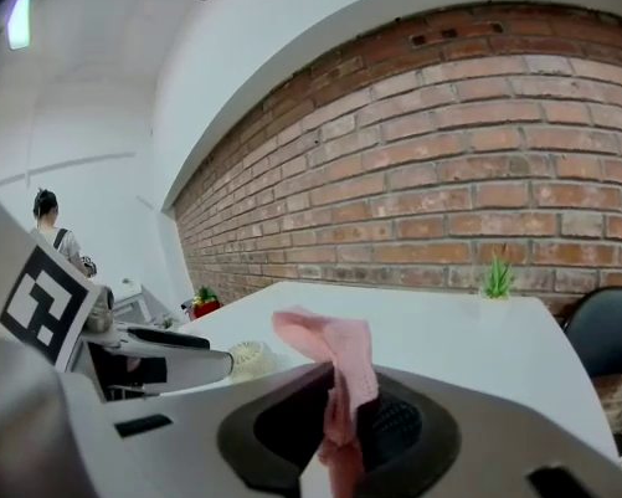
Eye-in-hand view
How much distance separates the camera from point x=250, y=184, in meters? I'd estimate 0.778 meters.
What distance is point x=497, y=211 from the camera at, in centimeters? Its depth is about 26.0 centimeters.
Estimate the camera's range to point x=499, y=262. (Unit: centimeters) Roughly 20.9 centimeters from the viewpoint.
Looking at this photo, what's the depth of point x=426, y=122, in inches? Depth: 12.6 inches.
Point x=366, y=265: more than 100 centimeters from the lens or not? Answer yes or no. no
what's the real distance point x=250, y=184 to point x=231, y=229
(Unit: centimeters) Best guess: 29.1 centimeters.
